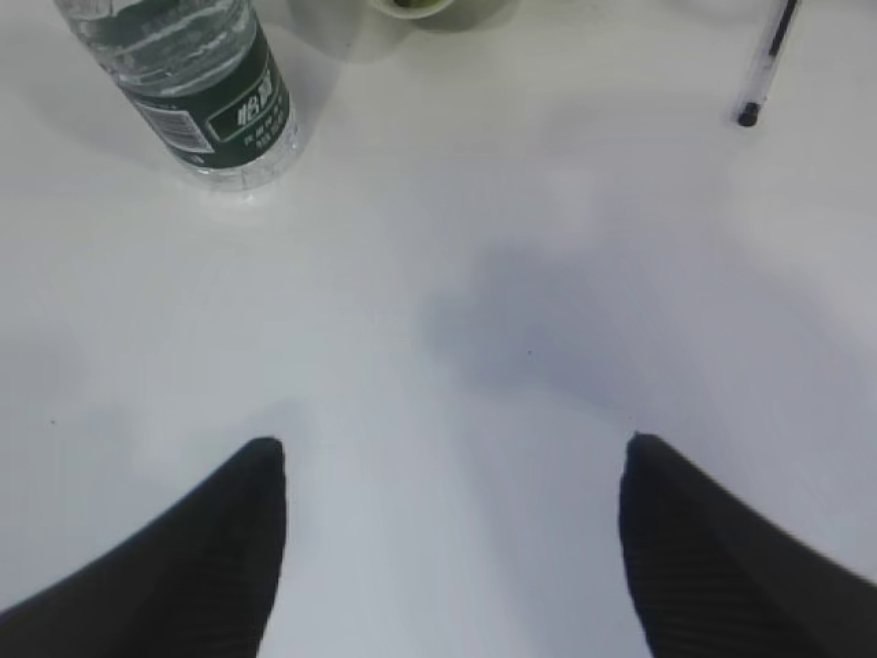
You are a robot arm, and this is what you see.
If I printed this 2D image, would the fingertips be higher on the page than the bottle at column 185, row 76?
no
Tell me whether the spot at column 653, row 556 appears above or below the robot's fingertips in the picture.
below
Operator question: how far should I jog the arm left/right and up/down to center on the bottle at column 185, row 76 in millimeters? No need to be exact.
91 left / 63 up
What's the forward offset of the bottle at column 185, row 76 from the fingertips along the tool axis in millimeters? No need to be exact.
145
